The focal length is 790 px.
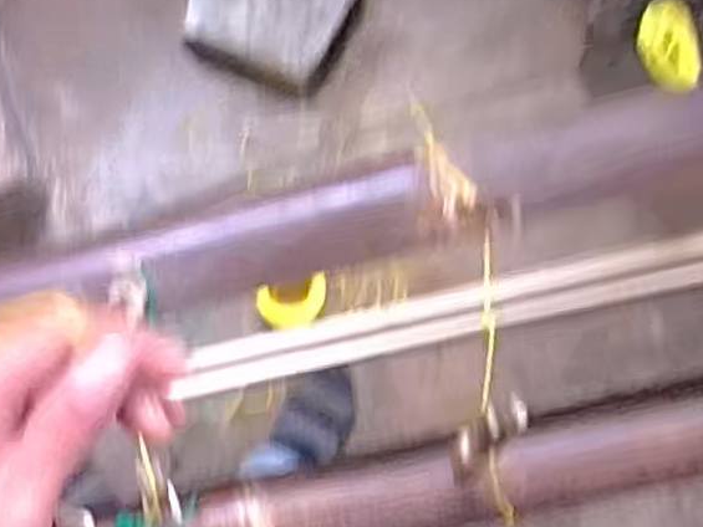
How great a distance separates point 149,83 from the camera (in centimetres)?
121.3

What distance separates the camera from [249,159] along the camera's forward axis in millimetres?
1220

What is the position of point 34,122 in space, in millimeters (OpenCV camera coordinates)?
(-495, -224, 1172)

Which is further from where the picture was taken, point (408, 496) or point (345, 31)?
point (345, 31)

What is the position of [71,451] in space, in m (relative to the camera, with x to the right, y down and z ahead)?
(-0.081, 0.055, 0.218)

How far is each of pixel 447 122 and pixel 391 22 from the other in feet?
0.599

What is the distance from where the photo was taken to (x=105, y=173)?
1.215 meters

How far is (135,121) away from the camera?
47.86 inches

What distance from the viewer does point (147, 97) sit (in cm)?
121.4

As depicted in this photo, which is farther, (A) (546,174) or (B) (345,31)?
(B) (345,31)

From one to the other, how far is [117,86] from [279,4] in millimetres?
277

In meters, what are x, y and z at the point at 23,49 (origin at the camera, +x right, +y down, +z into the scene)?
(-0.509, -0.338, 1.161)

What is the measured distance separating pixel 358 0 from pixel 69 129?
0.482 meters

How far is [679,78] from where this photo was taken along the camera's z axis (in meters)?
0.508

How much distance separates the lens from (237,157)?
4.000 feet

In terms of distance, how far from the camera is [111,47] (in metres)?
1.200

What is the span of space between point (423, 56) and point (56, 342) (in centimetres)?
114.1

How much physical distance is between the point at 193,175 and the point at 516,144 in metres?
0.856

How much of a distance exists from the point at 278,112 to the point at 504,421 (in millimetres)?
945

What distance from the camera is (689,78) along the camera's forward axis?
50.7 centimetres
